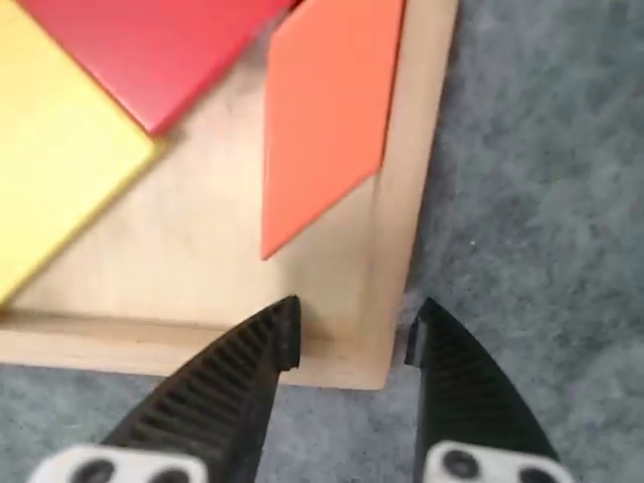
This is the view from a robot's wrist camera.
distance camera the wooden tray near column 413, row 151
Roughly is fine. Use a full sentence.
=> From the viewpoint of this photo, the wooden tray near column 413, row 151 is 11 cm away.
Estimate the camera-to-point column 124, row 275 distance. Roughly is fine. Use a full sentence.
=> The z-distance from the camera to point column 124, row 275 is 13 cm.
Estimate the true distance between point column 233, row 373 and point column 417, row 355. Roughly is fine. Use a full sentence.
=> The 3D distance between point column 233, row 373 and point column 417, row 355 comes to 4 cm.
